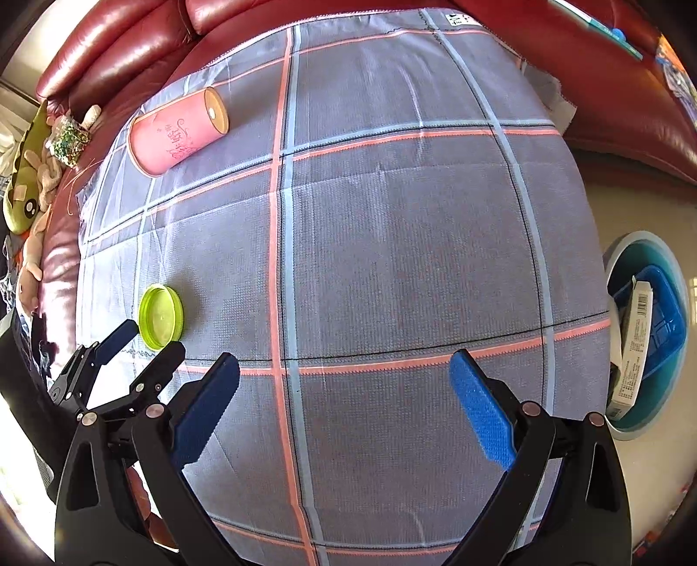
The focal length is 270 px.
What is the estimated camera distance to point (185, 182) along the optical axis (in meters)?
0.213

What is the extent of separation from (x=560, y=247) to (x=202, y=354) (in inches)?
10.42

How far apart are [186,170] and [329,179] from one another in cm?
15.6

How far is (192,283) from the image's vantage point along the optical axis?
19.0 centimetres

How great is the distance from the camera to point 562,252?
13.1 centimetres

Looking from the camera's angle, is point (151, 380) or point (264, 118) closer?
point (151, 380)

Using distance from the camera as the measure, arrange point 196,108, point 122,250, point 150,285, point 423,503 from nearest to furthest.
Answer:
point 423,503 → point 196,108 → point 150,285 → point 122,250

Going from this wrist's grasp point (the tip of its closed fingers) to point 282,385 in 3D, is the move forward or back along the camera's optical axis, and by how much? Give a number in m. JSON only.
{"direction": "forward", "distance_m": 0.031}

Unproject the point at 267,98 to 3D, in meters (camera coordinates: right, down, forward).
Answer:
(-0.075, -0.178, 0.209)

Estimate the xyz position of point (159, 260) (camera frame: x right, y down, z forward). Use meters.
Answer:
(-0.170, -0.020, 0.204)

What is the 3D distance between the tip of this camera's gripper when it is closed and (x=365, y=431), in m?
0.058

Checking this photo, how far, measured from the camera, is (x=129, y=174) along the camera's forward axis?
0.251 metres

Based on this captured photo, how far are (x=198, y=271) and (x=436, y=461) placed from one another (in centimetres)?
21.7

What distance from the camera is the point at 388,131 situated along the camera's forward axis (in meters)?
0.172

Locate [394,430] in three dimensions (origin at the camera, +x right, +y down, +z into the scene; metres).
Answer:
(0.030, 0.089, 0.141)

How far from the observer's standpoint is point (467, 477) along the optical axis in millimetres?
124

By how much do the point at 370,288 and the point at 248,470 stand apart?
6.45 inches

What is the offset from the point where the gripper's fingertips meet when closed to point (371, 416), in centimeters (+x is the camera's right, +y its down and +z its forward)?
(1.5, 4.4, 1.6)

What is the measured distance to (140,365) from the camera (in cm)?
19.4

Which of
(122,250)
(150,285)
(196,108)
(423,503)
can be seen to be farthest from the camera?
(122,250)

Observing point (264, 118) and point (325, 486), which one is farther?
point (264, 118)

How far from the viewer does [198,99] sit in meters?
0.163

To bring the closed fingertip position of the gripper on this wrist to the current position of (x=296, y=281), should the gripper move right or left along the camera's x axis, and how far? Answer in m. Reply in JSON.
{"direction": "left", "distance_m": 0.031}

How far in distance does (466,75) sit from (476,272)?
18.0 centimetres

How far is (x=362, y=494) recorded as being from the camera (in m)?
0.136

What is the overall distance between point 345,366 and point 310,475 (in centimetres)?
8.4

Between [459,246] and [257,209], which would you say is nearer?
[459,246]
